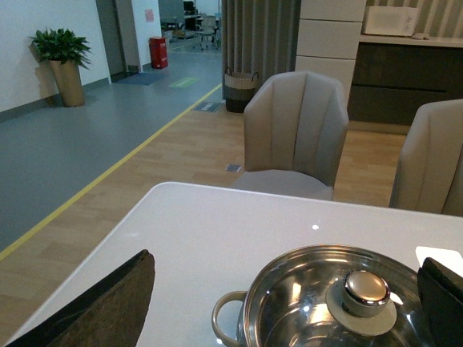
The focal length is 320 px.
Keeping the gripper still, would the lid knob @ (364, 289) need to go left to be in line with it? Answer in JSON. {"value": true}
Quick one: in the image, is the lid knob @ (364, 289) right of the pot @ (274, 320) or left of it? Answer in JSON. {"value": "right"}
